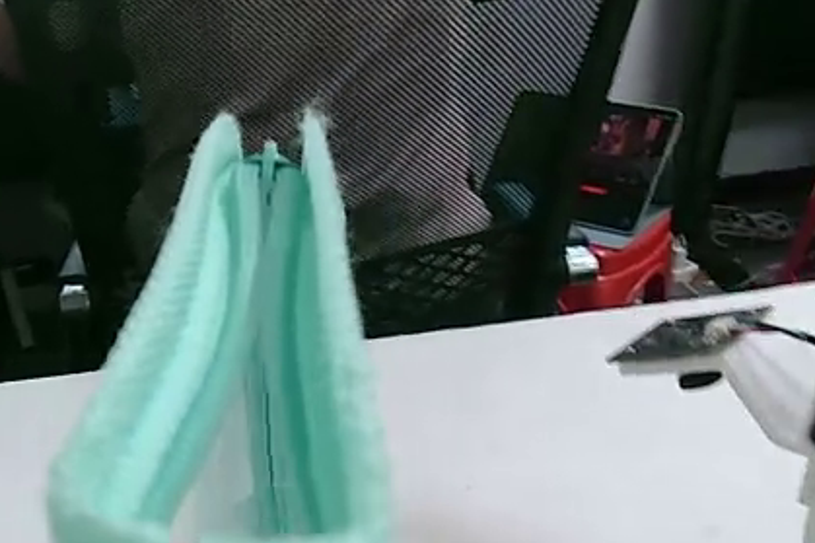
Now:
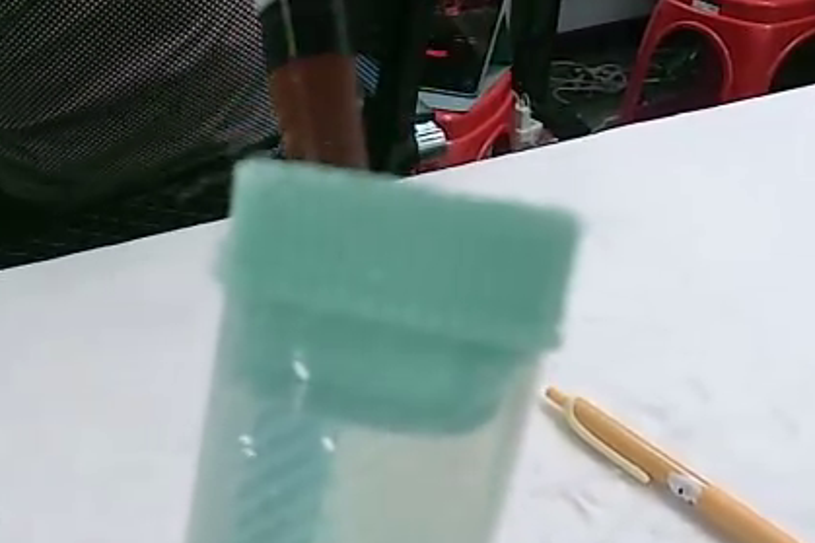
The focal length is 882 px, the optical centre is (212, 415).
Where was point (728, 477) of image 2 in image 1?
out of view
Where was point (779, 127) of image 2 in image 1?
out of view
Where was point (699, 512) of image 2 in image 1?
out of view
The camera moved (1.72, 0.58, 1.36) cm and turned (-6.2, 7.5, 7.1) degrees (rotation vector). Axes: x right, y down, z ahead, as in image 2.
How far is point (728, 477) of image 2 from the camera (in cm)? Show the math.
In image 1: out of view, so can't triangulate
Depth by eye ≈ 32.1 cm
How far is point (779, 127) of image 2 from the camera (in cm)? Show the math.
In image 1: out of view, so can't triangulate
Depth by eye ≈ 47.3 cm
